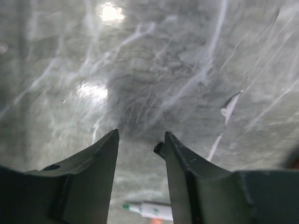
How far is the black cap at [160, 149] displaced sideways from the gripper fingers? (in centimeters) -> 1.6 to the right
